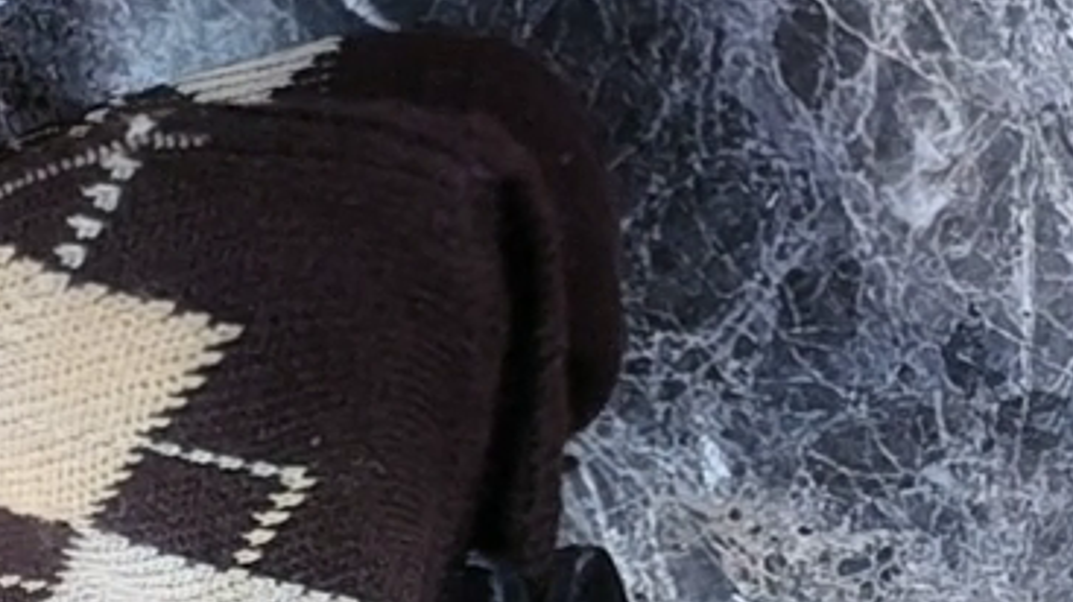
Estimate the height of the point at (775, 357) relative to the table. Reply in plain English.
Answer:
Its height is 0mm.
